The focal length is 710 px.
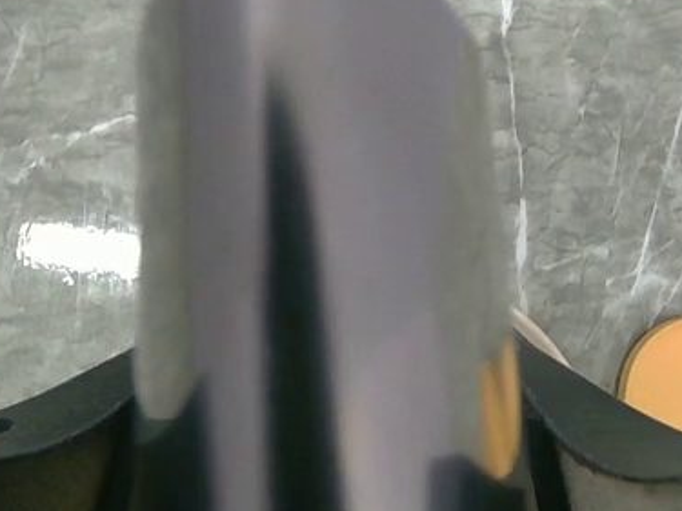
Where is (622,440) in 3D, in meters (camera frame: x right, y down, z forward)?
(0.029, 0.019, 0.073)

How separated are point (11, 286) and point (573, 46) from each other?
0.907ft

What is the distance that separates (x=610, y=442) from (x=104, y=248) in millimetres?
273

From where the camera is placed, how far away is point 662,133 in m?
0.334

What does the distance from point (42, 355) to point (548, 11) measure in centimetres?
27.7

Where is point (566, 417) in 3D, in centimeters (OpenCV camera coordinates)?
(2.6, 1.8, 8.1)

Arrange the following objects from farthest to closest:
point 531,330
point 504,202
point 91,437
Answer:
point 504,202, point 531,330, point 91,437

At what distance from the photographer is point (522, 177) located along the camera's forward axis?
0.327 meters

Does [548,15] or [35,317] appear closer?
[35,317]

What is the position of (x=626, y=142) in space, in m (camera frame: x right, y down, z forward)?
(0.137, -0.054, 0.332)

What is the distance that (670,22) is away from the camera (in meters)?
0.336

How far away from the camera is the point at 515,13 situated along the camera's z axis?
33.0 cm

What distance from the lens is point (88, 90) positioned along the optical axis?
314mm

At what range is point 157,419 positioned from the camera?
0.092 meters

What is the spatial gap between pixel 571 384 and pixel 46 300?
0.266 m

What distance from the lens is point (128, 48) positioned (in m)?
0.316

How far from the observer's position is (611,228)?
33.0cm

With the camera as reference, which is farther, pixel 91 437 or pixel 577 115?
pixel 577 115

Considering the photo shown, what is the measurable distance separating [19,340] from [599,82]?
0.286 m

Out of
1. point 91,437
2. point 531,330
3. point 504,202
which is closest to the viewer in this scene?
point 91,437

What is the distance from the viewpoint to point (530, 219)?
0.327m

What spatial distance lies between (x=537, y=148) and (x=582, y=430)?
0.269m

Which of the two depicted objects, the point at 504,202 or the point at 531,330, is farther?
the point at 504,202
